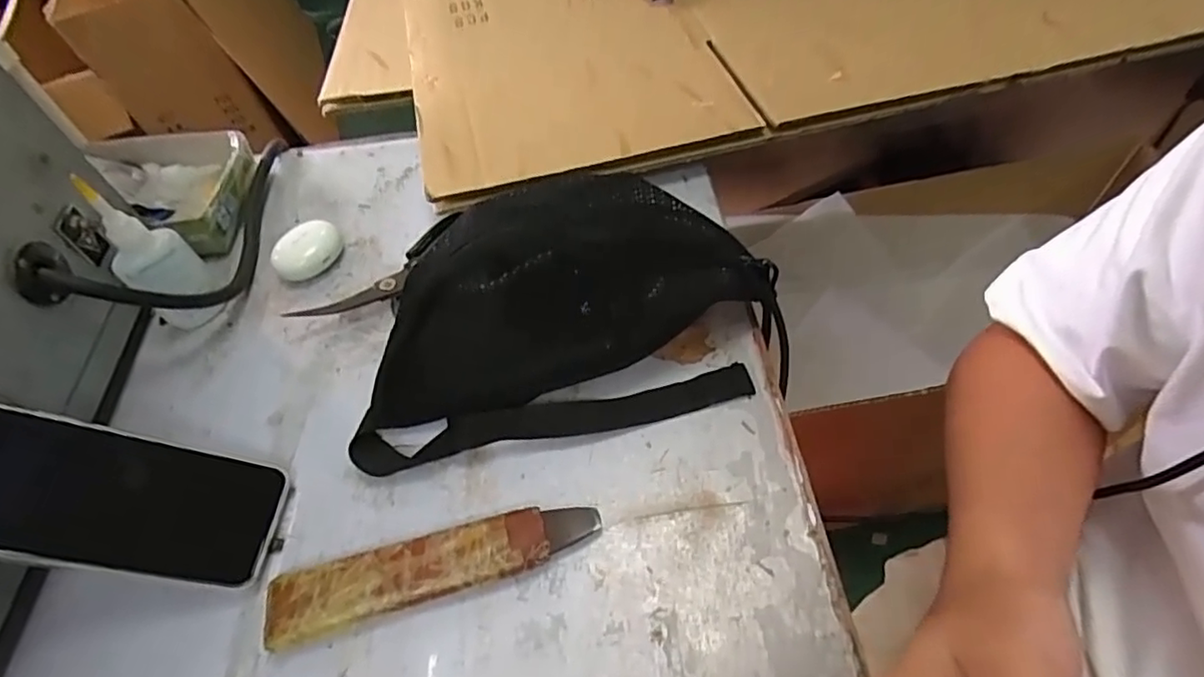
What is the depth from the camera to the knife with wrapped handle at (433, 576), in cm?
35.2
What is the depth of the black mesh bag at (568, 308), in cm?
40.4
